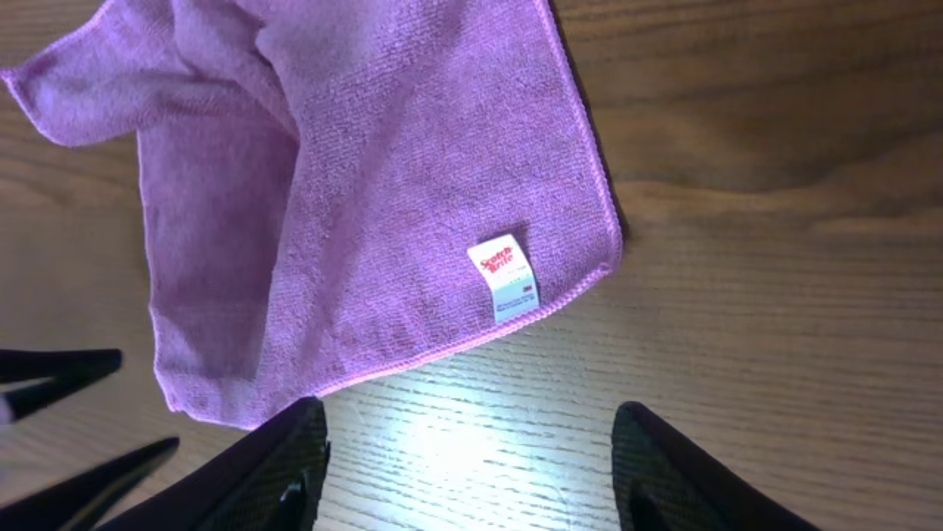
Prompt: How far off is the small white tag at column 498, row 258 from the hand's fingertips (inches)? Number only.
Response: 4.7

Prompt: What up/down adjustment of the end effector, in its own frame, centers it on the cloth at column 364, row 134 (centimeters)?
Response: 3.7 up

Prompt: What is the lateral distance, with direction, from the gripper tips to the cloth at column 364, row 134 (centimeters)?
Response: 4.3 left

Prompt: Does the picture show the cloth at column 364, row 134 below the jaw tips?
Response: no

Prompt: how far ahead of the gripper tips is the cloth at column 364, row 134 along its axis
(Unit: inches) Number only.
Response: 5.1

